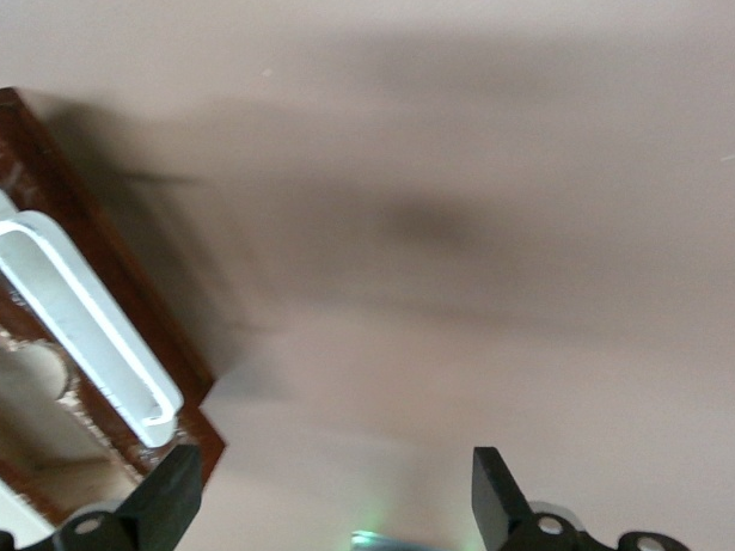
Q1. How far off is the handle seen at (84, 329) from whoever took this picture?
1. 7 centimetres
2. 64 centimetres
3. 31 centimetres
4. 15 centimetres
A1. 3

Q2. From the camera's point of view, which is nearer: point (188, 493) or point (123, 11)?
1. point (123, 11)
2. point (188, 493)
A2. 2

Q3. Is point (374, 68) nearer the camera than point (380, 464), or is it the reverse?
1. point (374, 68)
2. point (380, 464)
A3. 1

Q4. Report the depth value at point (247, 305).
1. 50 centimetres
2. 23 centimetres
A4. 1

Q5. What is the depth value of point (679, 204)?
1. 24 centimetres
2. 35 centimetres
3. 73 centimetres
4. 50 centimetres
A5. 2

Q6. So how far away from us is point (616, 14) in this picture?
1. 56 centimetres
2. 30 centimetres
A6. 2

